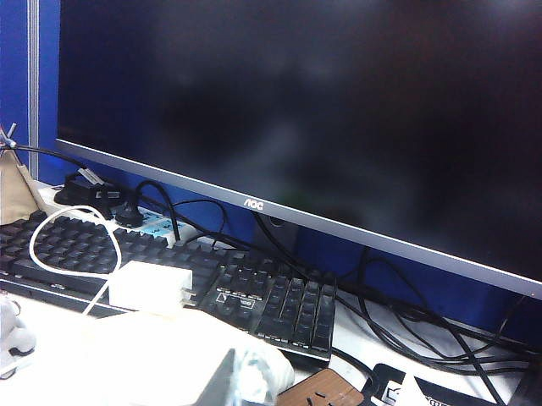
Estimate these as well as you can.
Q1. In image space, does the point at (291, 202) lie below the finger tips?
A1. Nope.

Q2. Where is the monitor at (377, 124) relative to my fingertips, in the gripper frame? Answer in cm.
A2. In gripper coordinates, the offset from the fingertips to the monitor at (377, 124) is 10.0cm to the right, 4.8cm down and 29.4cm forward.

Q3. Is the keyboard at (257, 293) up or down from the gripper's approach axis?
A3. To aim directly at the keyboard at (257, 293), the end effector must shift, in its own frame, down.

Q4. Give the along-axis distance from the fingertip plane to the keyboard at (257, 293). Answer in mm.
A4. 258mm forward.

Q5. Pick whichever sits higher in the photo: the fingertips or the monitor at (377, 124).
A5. The monitor at (377, 124) is higher in the photo.

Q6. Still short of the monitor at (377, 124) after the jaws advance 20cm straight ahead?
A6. Yep

